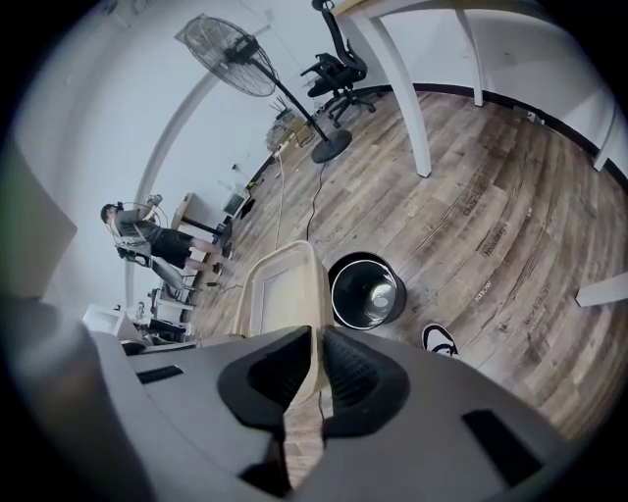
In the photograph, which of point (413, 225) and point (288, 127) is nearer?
point (413, 225)

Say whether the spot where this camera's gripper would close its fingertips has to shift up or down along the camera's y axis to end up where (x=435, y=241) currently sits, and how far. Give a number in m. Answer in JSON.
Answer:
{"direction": "up", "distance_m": 0.108}

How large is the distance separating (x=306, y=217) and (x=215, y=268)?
1665mm

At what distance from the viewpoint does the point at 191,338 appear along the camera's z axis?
215.3 cm

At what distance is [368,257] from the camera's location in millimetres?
435

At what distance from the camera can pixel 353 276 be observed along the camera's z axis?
1.731ft

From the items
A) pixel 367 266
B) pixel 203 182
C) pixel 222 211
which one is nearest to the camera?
pixel 367 266

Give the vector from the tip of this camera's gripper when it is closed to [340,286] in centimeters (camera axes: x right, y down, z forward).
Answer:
(9.0, 5.6, 39.2)

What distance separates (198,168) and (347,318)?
2.565 m

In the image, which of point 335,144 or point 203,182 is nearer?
point 335,144

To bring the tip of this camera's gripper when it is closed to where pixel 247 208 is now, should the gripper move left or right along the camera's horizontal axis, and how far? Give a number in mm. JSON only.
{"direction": "left", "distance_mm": 954}

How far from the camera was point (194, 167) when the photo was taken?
1.604 metres

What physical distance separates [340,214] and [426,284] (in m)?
0.593

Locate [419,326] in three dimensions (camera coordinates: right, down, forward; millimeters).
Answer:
(395, 271, 472)

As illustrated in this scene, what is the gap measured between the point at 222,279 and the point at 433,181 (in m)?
2.259

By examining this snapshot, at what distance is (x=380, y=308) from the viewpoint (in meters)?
0.566

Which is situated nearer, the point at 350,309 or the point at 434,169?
the point at 350,309

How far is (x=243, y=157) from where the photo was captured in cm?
187.0

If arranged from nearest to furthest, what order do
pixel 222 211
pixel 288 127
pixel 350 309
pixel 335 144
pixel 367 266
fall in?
pixel 367 266, pixel 350 309, pixel 335 144, pixel 288 127, pixel 222 211

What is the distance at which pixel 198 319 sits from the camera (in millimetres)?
2082

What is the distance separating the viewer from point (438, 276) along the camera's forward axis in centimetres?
48.5

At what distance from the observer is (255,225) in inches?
63.12

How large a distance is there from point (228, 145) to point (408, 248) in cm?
245.8

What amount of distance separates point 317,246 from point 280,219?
57.2 cm

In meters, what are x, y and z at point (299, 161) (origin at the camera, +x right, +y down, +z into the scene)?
(-0.173, -1.038, 1.502)

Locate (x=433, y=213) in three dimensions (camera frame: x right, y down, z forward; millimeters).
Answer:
(526, -186, 558)

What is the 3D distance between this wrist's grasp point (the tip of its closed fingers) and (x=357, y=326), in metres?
0.370
